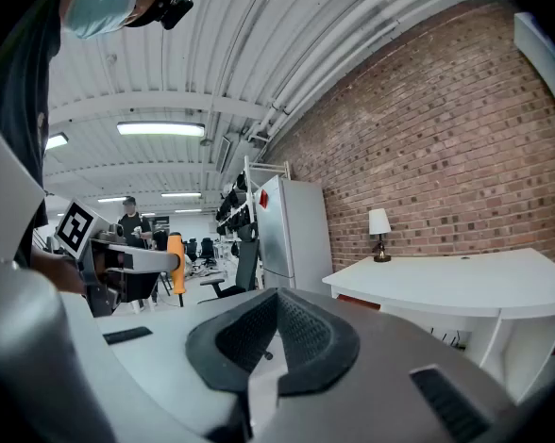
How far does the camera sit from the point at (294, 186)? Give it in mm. 1257 millimeters
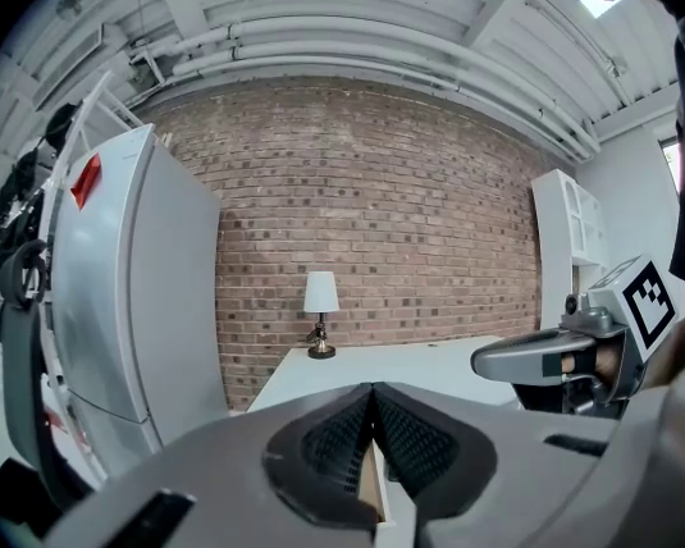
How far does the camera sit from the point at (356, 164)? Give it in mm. 1061 millimeters
